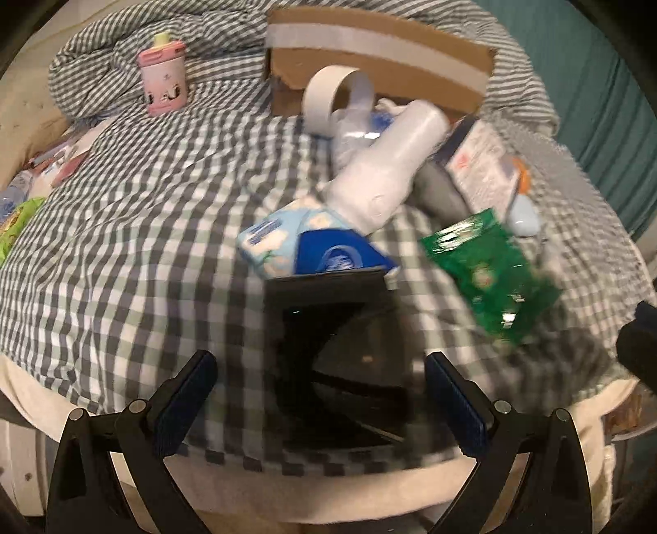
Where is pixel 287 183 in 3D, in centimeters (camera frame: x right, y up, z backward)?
(-2.6, 7.7, -19.0)

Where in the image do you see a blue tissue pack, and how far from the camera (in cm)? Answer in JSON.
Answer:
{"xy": [312, 242], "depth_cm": 13.2}

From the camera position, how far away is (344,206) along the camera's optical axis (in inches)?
5.54

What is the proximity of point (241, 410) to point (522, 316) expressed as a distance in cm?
16.8

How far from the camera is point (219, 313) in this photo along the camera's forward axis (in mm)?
129

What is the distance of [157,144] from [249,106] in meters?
0.140

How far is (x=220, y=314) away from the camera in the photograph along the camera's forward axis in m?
0.129

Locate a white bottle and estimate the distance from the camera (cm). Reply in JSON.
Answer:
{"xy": [390, 181], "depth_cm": 14.2}

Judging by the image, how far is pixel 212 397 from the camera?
0.105m

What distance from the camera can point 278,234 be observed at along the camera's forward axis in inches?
5.46

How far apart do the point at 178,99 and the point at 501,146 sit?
1.574 ft

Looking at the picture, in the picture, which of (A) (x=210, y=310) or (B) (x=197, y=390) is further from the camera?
(A) (x=210, y=310)

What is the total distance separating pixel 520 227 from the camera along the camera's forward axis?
7.24 inches

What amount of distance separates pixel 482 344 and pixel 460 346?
0.062 ft

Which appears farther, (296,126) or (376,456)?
(296,126)

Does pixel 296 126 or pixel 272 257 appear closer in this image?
pixel 272 257

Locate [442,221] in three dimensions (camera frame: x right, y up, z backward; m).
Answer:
(0.098, 0.046, -0.179)

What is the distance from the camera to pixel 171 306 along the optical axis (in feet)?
0.418

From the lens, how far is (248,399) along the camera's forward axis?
10.7 centimetres
